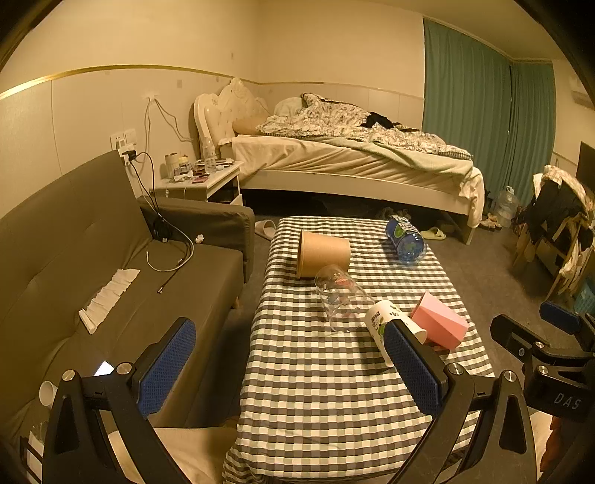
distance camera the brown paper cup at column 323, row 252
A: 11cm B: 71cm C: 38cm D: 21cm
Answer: C: 38cm
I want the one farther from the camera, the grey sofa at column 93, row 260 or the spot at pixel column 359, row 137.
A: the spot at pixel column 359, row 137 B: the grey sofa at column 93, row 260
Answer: A: the spot at pixel column 359, row 137
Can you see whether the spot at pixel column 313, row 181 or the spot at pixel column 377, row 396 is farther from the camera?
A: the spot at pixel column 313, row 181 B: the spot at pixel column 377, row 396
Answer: A: the spot at pixel column 313, row 181
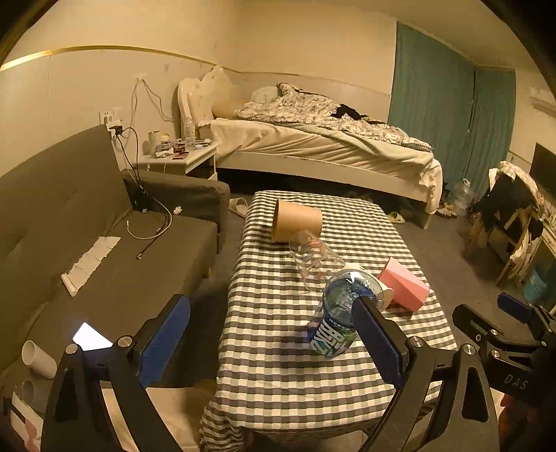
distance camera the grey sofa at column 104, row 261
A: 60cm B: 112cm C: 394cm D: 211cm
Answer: A: 60cm
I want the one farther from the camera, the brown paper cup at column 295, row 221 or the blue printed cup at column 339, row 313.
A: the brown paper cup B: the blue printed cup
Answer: A: the brown paper cup
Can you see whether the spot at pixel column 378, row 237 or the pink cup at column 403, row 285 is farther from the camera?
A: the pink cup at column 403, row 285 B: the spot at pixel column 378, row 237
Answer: B: the spot at pixel column 378, row 237
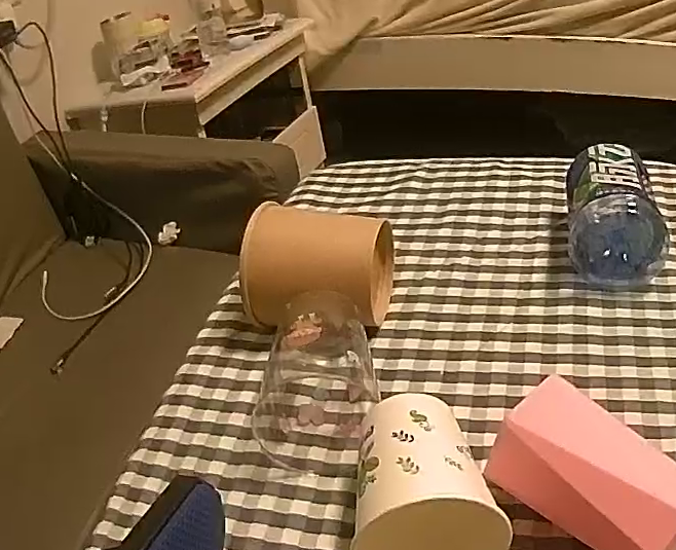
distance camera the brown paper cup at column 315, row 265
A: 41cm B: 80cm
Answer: A: 41cm
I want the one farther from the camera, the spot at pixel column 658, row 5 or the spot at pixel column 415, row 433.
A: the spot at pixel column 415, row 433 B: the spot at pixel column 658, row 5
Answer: B: the spot at pixel column 658, row 5
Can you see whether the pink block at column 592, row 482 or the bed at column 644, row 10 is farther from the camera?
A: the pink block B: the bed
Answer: B: the bed
